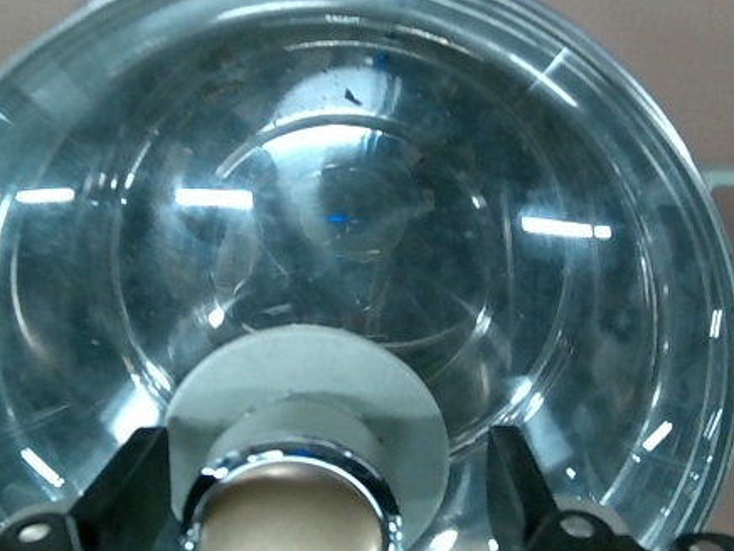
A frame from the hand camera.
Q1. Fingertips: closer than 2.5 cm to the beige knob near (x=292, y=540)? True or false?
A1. false

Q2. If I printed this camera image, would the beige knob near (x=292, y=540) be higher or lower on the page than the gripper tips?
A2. lower

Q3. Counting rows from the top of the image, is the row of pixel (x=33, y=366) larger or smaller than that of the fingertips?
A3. smaller

